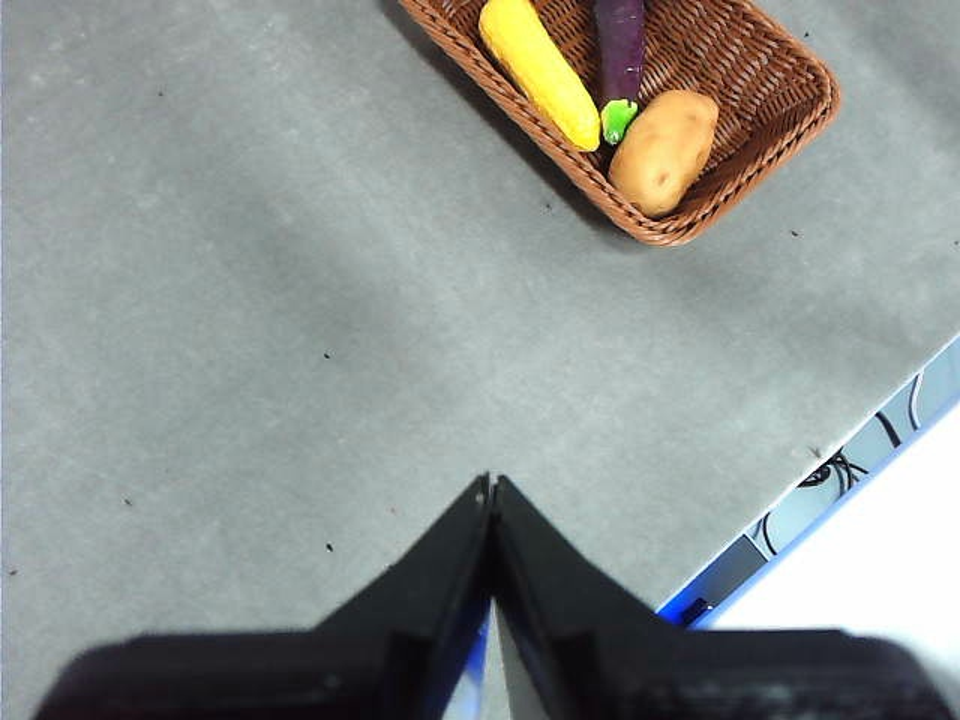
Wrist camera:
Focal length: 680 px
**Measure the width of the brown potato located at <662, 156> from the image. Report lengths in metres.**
0.057 meters

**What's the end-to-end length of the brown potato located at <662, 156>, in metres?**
0.089 meters

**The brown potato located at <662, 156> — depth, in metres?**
0.447 meters

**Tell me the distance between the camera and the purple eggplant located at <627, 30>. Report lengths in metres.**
0.495 meters

